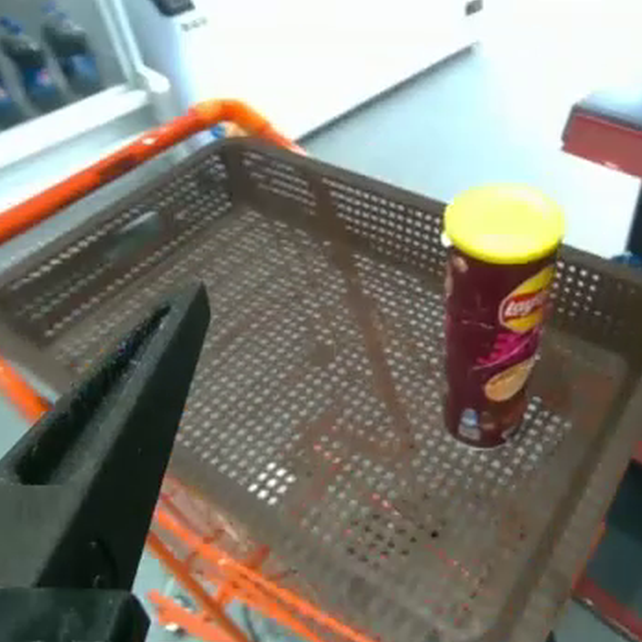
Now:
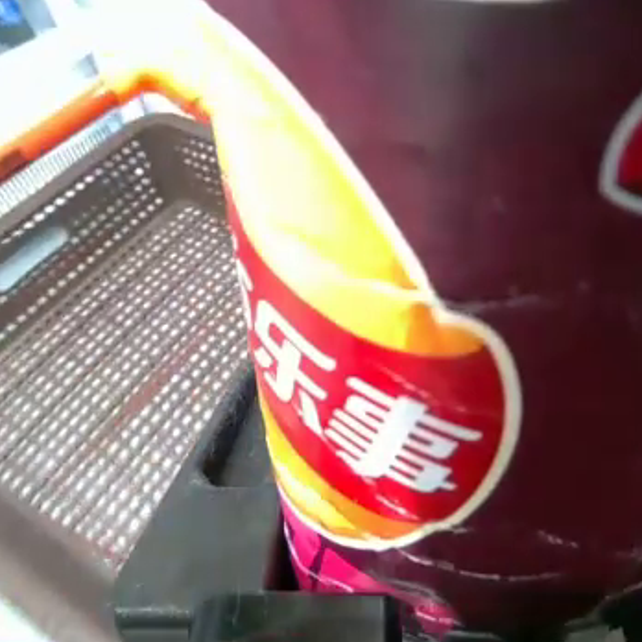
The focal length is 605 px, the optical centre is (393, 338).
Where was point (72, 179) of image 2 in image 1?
[169, 179]
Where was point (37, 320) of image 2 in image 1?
[132, 284]
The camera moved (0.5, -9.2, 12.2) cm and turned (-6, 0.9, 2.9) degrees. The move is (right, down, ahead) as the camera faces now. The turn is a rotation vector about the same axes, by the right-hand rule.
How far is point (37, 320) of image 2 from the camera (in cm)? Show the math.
Same point in image 1: (132, 284)
Lens distortion: small
Without the rotation = (132, 284) rotated by (6, -0.9, -2.9) degrees = (113, 233)
Shift in y = 233 - 320 = -87 px
Pixels from centre = 233 - 338 = -105 px
Depth = (focal length · move down - pixels from centre · move ahead) / shift = (605 · (-9.2) - (-105) · 12.2) / (-87) = (-5566 - (-1281)) / (-87) = -4285 / (-87) = 49.3 cm
